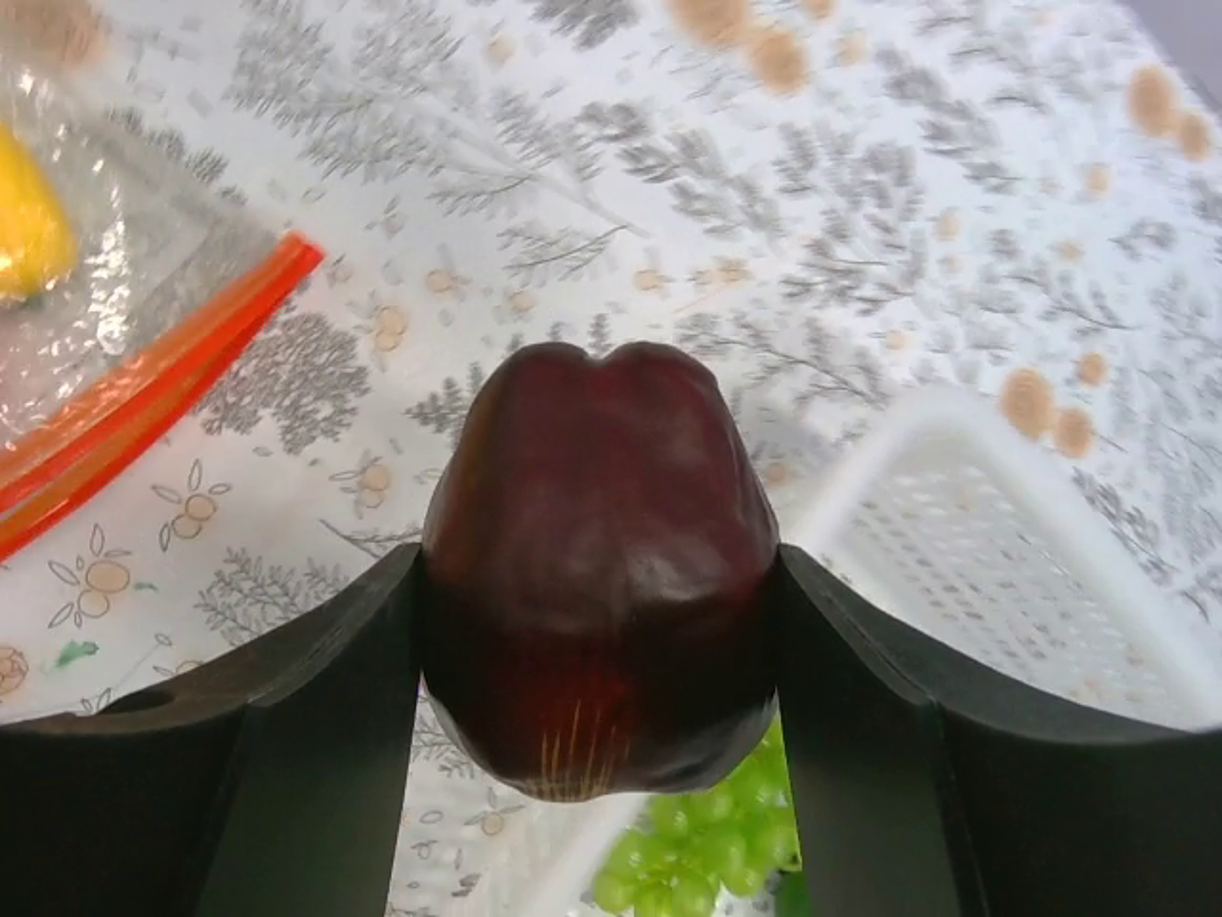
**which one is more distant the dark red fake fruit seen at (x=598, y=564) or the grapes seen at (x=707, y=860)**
grapes

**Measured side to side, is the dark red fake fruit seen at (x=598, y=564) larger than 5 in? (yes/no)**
No

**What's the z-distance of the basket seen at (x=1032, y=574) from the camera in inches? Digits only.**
11.8

